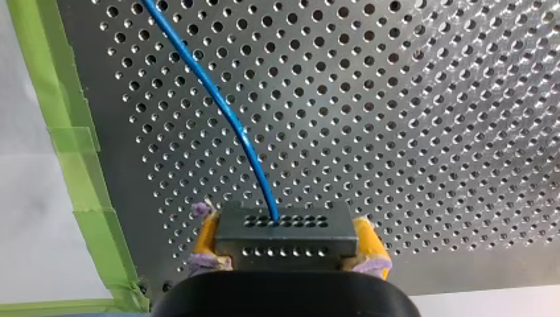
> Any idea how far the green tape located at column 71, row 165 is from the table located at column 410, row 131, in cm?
Looks like 32.1 centimeters.
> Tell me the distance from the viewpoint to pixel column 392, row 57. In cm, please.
Pixel column 392, row 57 sits about 33.3 centimeters away.
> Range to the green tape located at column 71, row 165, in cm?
Maybe 38.3 centimeters.
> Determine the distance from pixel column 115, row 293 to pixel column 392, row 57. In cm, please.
Straight line: 40.1 centimeters.
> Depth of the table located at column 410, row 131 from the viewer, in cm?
The depth is 36.3 centimeters.
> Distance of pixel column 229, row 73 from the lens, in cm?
I'd estimate 34.1 centimeters.
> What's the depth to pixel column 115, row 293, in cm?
That's 47.2 centimeters.
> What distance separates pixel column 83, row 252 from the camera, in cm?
It's 43.9 centimeters away.
